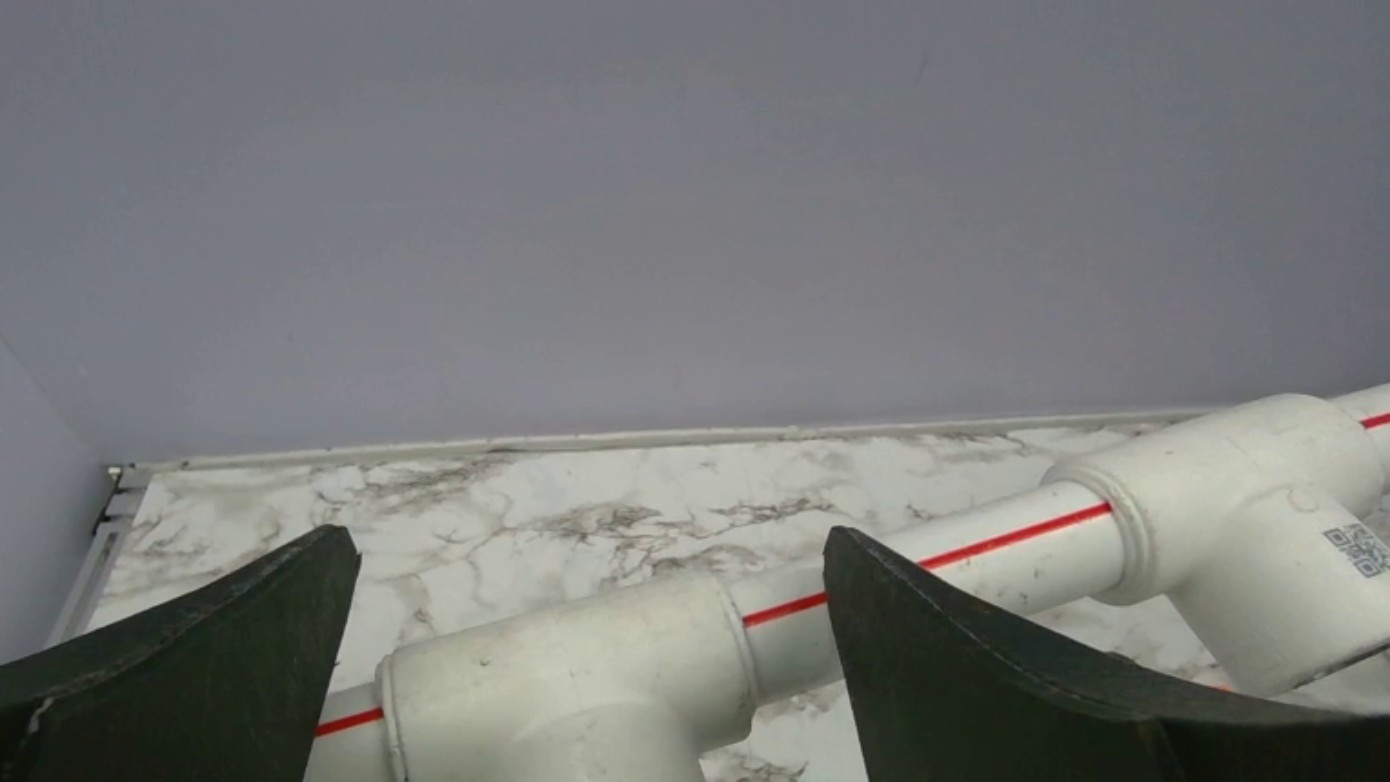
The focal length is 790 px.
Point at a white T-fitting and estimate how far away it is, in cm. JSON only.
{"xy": [1243, 490], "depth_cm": 16.0}
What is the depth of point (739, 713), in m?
0.144
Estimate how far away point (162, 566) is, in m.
0.614
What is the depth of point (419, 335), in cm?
60.7
